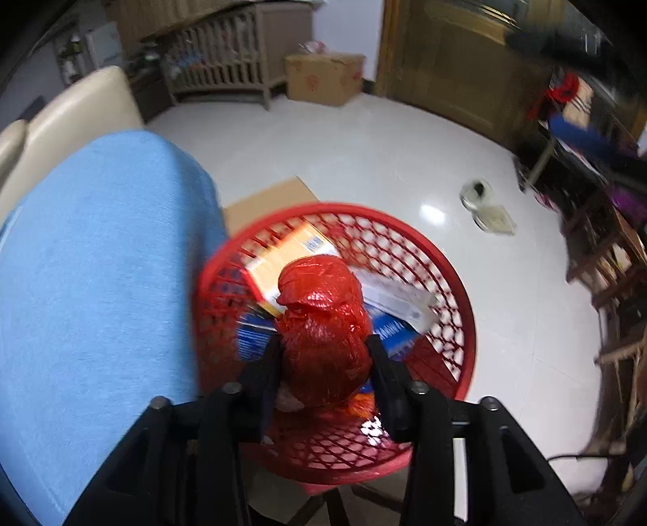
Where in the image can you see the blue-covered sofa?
(100,263)

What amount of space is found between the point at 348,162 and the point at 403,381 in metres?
1.245

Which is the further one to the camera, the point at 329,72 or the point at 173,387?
the point at 329,72

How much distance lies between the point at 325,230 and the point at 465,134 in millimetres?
1892

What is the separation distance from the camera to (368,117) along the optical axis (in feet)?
4.645

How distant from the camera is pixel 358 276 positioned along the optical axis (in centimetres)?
24.1

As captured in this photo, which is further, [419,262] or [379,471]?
[419,262]

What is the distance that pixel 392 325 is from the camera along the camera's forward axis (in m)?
0.208

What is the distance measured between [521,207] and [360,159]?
100.4 cm

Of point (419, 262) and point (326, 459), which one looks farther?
point (419, 262)

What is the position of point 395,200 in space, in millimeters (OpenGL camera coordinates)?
(321, 341, -1029)

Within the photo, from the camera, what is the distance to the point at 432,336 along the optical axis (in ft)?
0.758

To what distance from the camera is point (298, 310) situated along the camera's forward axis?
0.112 meters

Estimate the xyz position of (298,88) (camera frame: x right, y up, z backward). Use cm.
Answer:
(-17.8, 138.6, -143.7)

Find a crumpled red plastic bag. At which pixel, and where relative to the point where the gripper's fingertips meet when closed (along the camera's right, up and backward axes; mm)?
(323, 324), offset (1, 15, 26)

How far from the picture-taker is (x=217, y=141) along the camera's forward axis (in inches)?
50.56

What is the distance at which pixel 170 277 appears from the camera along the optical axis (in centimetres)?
14.7

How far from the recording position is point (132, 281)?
0.145 meters

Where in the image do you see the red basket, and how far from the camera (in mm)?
[457,283], 205 mm

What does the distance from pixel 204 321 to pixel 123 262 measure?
85 millimetres
